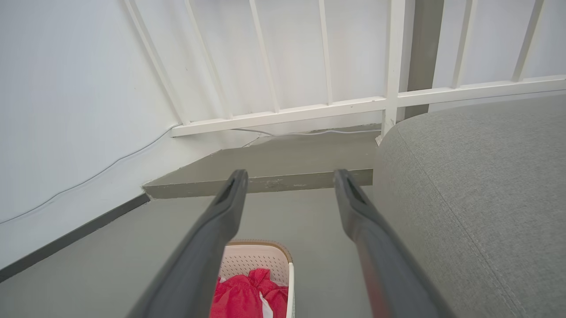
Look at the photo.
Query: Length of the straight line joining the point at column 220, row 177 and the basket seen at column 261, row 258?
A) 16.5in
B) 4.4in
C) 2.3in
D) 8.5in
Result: A
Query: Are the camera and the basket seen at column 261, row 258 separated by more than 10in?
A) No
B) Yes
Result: B
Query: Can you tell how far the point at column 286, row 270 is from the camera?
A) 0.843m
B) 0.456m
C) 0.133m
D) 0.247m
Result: B
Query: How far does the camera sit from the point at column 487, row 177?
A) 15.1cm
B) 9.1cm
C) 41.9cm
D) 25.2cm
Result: D
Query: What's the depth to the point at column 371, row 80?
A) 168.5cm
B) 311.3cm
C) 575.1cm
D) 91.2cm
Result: D
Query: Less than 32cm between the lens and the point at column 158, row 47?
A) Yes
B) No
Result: B
